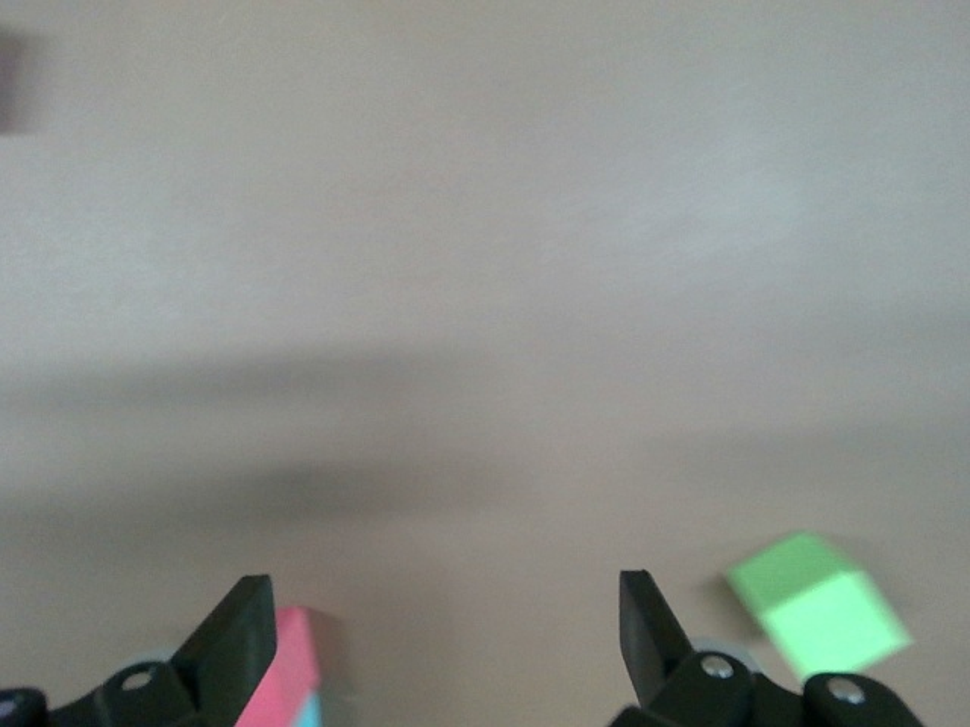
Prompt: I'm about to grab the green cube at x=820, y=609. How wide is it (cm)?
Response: The green cube at x=820, y=609 is approximately 6.7 cm in width.

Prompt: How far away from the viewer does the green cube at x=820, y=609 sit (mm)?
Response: From where the picture was taken, the green cube at x=820, y=609 is about 349 mm away.

